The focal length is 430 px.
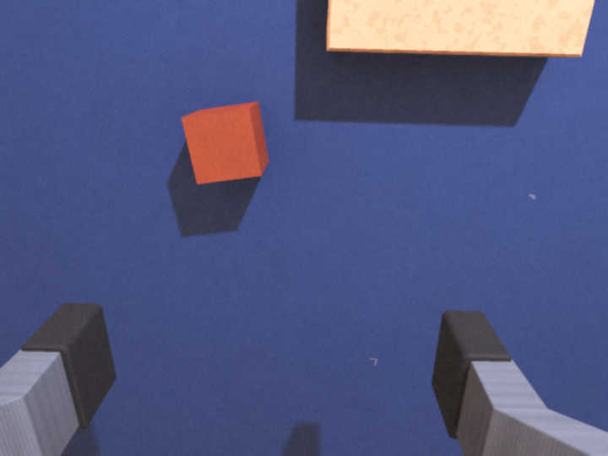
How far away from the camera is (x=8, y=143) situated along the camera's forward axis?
0.552 feet

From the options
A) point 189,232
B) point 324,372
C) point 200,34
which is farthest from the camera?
point 324,372

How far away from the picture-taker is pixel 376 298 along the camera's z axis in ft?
0.615

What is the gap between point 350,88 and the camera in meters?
0.156

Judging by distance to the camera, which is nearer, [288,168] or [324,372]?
[288,168]

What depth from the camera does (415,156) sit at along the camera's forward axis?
165 millimetres

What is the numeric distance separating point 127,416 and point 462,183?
19.3 cm

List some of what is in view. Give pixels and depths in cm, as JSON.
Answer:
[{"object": "block", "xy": [226, 143], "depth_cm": 14.3}]

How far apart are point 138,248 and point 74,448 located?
12.5cm

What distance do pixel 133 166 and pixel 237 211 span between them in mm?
44

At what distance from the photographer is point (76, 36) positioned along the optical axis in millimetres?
154

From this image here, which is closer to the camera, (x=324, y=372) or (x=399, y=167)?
(x=399, y=167)

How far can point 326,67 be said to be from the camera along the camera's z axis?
0.154 meters

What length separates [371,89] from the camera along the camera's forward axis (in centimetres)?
15.6

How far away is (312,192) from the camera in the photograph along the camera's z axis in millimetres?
171

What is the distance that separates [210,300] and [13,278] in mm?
87

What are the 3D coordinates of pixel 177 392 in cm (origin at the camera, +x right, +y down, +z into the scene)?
(-6.1, 7.9, 21.0)

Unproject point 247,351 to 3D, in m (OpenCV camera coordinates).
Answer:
(-0.026, 0.057, 0.200)
